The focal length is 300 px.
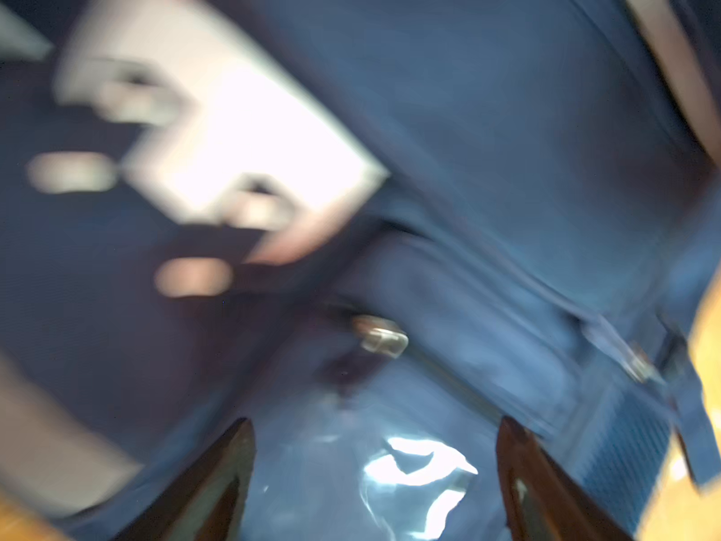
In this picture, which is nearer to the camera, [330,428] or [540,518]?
[540,518]

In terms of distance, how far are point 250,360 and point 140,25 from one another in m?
0.13

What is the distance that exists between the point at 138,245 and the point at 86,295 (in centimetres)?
2.7

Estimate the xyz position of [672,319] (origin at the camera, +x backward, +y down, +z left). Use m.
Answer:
(-0.155, 0.025, -0.167)

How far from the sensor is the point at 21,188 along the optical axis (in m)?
0.12

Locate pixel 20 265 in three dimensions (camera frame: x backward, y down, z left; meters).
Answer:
(-0.123, -0.002, 0.131)

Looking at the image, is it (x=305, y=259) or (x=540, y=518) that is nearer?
(x=540, y=518)

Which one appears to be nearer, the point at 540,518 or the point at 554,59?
the point at 540,518

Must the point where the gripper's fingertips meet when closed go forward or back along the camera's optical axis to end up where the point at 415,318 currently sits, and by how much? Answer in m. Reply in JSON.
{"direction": "forward", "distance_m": 0.035}

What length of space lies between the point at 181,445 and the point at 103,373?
4.1 cm

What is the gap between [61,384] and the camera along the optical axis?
12.6 centimetres

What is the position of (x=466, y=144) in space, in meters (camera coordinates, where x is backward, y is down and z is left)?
(-0.115, -0.046, -0.042)

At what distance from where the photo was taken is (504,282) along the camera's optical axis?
126 mm

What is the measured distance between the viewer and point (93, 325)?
12.5cm

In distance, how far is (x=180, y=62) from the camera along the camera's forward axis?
11.9cm

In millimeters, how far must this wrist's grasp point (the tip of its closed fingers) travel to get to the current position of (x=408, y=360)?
42

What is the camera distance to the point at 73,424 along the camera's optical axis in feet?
0.42

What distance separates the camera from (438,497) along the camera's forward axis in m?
0.14

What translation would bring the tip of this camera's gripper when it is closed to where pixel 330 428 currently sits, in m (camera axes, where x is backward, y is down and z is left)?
(-0.039, 0.016, 0.016)

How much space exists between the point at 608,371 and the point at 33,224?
25.3cm

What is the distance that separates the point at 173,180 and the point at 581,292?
171mm

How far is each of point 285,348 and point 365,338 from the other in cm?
3.4

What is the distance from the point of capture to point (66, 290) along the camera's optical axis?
0.407 ft

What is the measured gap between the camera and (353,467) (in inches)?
5.34

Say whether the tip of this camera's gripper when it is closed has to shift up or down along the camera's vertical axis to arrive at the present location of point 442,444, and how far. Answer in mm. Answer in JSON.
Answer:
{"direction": "down", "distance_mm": 24}
